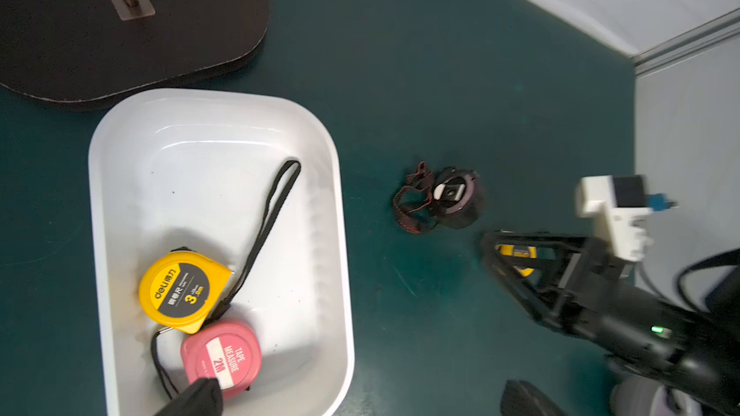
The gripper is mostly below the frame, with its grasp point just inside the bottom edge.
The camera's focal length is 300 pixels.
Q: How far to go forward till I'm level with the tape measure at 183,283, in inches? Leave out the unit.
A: 4.9
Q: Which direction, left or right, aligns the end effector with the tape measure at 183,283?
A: left
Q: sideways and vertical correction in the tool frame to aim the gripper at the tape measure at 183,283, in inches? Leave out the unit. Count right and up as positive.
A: (-5.5, -2.0)
